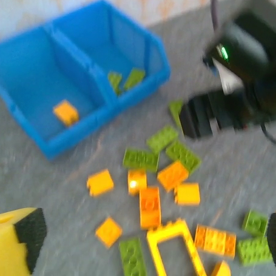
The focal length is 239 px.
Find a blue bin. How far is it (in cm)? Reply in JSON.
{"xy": [71, 139], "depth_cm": 43.9}
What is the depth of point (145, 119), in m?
0.514
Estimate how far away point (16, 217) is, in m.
0.079
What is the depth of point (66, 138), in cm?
42.4
